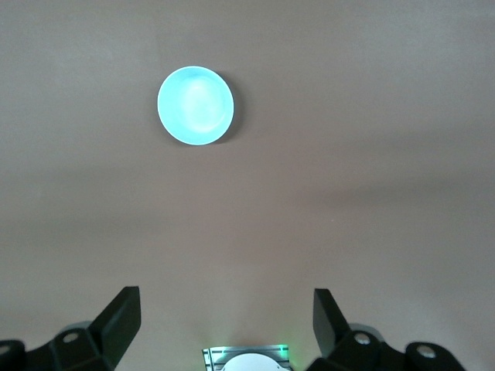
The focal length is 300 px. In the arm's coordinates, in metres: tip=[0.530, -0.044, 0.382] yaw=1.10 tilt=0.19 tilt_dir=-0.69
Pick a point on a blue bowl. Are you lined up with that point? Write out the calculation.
Blue bowl: pixel (196, 106)
Going straight down, the gripper lands at: (249, 155)
Offset right in the image ≈ -0.088 m
Offset up in the image ≈ 0.085 m
Image right, in the arm's axes = (cos(yaw), sin(yaw)) = (cos(1.10), sin(1.10)) = (0.454, 0.891)
Image up, in the arm's axes = (-sin(yaw), cos(yaw)) = (-0.891, 0.454)
Move = offset right × image right + offset up × image up = -0.088 × (0.454, 0.891) + 0.085 × (-0.891, 0.454) = (-0.116, -0.040) m
Target = tip + move = (0.530, -0.044) + (-0.116, -0.040) = (0.414, -0.084) m
Length of the move = √((-0.116)² + (-0.040)²) = 0.123 m
Lined up (within 0.02 m)? 0.123 ≥ 0.02, so no
